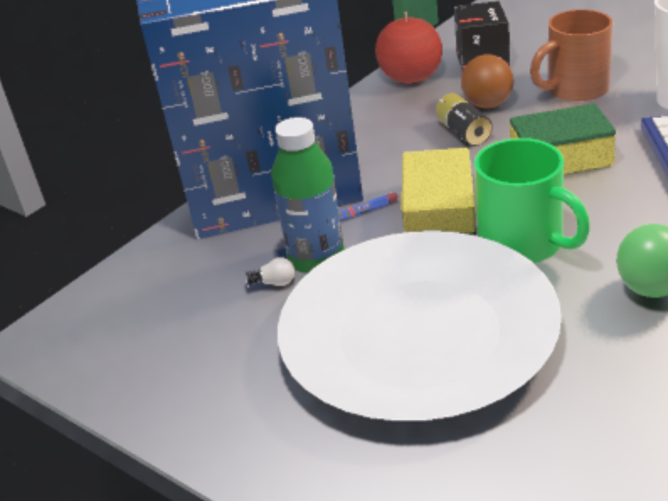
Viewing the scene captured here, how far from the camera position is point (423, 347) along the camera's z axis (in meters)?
0.730

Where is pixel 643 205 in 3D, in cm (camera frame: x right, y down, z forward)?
(28.0, -4.0, 84.4)

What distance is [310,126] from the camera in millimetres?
767

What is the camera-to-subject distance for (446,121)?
977mm

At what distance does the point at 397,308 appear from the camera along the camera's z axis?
77.0 cm

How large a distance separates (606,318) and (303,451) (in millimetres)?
257

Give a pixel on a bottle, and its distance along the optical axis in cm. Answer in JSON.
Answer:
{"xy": [305, 197], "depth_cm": 78.1}

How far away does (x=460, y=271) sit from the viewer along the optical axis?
2.593 feet

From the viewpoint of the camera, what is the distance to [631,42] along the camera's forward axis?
1106 millimetres

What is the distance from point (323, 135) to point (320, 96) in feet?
0.127

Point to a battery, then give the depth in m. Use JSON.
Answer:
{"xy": [463, 120], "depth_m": 0.950}

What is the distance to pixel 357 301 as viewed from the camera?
783 millimetres

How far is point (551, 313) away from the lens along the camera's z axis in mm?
718

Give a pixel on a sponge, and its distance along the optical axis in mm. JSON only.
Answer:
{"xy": [438, 192], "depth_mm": 837}

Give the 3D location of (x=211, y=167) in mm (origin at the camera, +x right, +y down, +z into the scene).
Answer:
(-108, -74, 851)
